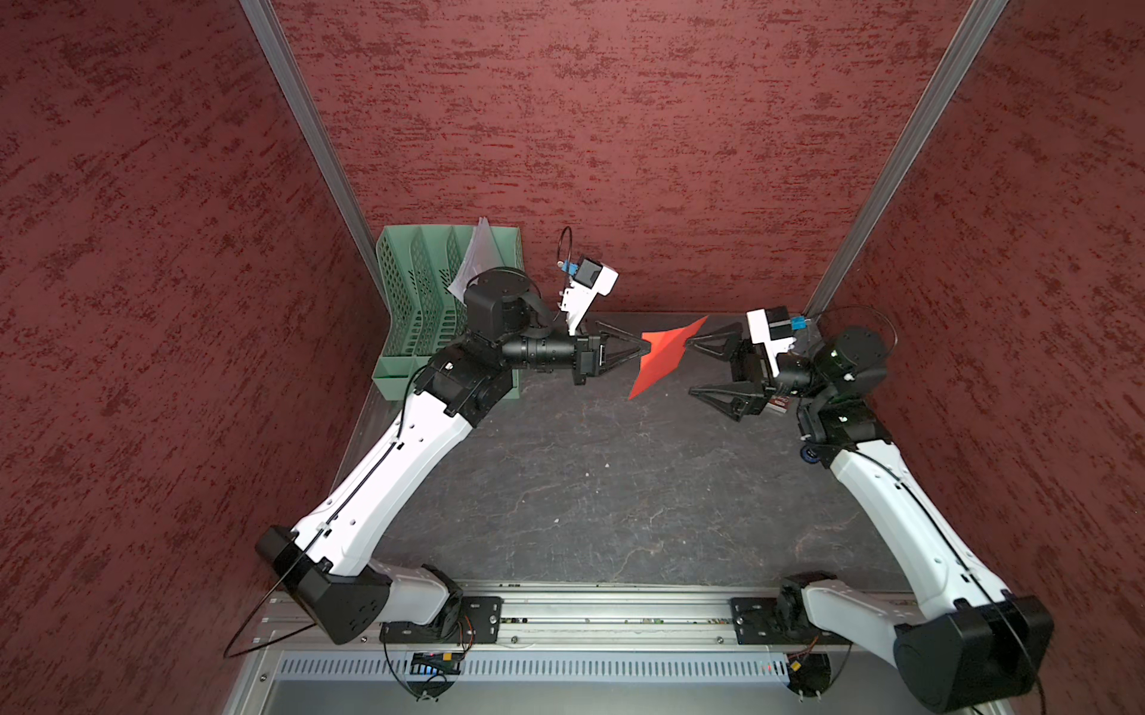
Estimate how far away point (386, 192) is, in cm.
98.4
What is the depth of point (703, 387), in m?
0.56
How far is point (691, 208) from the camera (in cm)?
100.6
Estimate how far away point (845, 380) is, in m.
0.50
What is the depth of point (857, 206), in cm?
101.2
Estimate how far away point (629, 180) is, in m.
0.95
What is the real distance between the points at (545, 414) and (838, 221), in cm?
84.4
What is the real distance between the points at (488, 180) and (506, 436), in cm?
57.7
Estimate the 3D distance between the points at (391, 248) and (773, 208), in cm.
93.1
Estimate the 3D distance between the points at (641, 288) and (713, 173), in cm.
35.3
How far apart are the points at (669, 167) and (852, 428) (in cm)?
65.3
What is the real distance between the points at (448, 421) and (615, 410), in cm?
63.5
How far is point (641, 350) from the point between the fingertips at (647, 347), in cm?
1.0
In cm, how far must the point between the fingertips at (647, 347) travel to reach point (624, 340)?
3.8
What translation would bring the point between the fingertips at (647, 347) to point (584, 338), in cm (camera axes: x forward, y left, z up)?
-6.3, 8.1, 0.9
